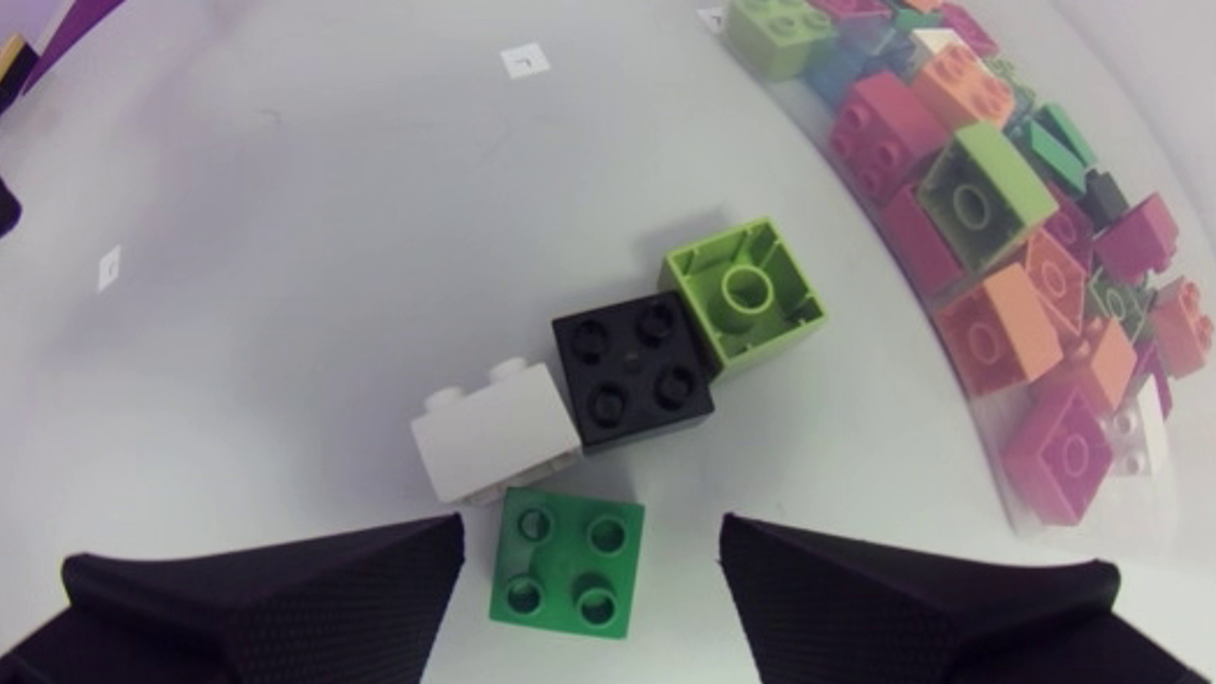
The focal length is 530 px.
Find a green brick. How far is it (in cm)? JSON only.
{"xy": [569, 536], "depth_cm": 11.2}
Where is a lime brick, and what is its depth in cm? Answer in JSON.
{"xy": [987, 200], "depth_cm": 9.8}
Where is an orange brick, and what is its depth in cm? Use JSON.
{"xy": [999, 335], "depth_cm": 11.4}
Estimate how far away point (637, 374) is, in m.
0.12
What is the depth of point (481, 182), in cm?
15.5
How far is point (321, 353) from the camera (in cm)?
14.2
